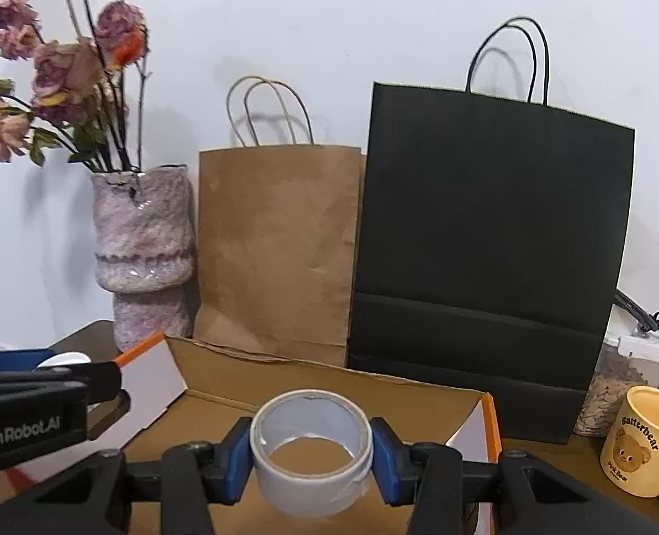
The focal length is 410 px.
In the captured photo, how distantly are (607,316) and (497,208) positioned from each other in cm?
15.0

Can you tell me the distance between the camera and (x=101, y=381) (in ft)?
0.484

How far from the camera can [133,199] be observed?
0.425 metres

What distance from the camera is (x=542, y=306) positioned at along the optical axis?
0.344 meters

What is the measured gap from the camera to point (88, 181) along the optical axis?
1.918ft

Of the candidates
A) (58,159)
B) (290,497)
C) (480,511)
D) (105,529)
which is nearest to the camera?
(105,529)

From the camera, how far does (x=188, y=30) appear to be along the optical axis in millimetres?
484

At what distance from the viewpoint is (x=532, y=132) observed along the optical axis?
31.9 centimetres

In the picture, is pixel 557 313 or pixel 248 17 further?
pixel 248 17

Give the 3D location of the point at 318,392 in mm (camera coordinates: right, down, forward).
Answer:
(-4, 45, 141)

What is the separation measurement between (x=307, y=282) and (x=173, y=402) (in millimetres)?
194

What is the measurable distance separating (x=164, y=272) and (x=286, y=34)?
13.10 inches

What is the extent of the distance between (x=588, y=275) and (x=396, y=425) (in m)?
0.230

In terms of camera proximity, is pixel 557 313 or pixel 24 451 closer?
pixel 24 451

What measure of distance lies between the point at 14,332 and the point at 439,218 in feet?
3.020

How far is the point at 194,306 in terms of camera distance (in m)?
0.546

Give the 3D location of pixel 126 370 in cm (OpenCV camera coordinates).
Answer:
(-18.9, 9.1, 33.8)

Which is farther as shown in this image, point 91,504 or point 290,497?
point 290,497

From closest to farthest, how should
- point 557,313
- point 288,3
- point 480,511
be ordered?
1. point 480,511
2. point 557,313
3. point 288,3

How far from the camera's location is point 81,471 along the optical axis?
6.8cm

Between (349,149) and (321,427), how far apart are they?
13.36 inches

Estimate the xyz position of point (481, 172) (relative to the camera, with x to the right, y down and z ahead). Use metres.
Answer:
(0.133, -0.087, 0.339)

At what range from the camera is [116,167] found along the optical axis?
46.4 centimetres
